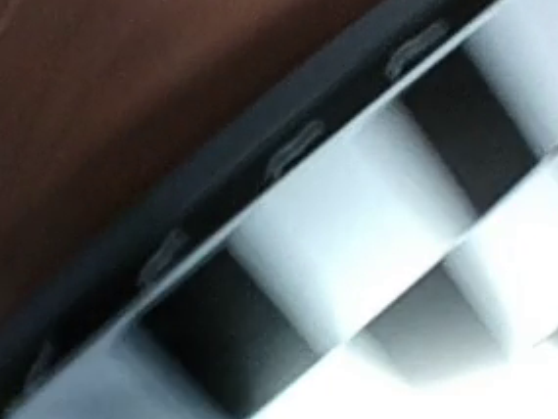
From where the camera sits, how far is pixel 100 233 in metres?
0.134

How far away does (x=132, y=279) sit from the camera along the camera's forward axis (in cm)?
12.6

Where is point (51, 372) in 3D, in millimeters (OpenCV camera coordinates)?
(-44, 31, 120)

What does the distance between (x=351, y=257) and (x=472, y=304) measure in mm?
29

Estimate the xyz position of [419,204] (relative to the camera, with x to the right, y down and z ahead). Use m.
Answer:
(0.028, -0.001, 0.128)

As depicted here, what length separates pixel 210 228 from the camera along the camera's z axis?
124 mm

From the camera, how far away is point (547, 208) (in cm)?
13.4

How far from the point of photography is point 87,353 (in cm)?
12.0

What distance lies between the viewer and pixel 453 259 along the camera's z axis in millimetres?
131

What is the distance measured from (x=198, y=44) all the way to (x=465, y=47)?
0.054 metres

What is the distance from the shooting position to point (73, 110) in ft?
0.425

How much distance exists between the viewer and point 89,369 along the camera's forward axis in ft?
0.394

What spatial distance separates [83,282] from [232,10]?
64 mm

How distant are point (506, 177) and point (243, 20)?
0.063 meters

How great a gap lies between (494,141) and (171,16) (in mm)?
71

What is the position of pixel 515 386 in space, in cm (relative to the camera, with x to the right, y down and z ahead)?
(5.3, 3.9, 13.8)

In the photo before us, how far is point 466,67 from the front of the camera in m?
0.127

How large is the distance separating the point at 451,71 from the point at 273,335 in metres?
0.063
